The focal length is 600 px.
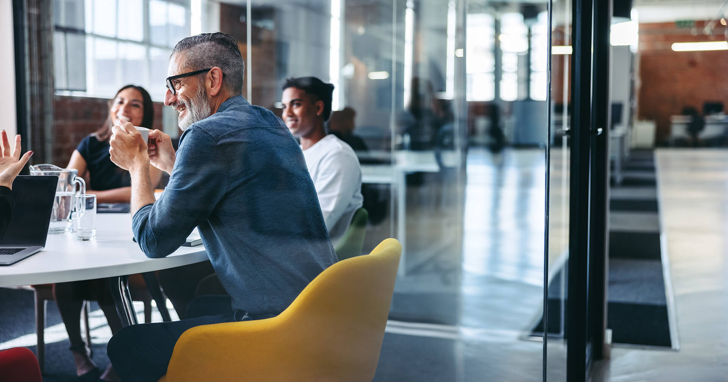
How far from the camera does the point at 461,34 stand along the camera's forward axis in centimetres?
385

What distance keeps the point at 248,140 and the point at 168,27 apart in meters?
0.64

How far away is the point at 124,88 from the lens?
6.39 ft

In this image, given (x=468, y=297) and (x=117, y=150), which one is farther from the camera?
(x=468, y=297)

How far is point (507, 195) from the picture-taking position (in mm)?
7926

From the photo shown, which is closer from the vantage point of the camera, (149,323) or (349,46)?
(149,323)

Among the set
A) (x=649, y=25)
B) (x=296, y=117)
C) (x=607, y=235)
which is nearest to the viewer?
(x=296, y=117)

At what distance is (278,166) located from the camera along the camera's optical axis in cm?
137

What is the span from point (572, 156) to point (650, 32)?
60.5ft

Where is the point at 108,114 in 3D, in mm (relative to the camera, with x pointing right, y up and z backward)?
(-887, 266, -2086)

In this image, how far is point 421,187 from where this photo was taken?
159 inches

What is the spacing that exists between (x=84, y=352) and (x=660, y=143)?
19.0 meters

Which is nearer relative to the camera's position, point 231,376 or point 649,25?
point 231,376

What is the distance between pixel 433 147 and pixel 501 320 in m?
1.20

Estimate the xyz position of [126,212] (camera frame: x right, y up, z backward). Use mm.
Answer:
(-859, -77, -2176)

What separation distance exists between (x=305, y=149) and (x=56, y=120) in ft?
8.11

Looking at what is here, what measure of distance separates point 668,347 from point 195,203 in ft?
8.62

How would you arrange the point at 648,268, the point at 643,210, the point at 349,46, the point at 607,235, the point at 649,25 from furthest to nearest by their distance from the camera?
1. the point at 649,25
2. the point at 643,210
3. the point at 648,268
4. the point at 349,46
5. the point at 607,235

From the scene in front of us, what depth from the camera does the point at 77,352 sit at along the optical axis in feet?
8.60

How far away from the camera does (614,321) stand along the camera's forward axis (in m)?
3.47

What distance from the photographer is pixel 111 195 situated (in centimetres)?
216

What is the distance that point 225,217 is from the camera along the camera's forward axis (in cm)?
137

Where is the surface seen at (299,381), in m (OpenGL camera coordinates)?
(-0.14, -0.43, -1.35)
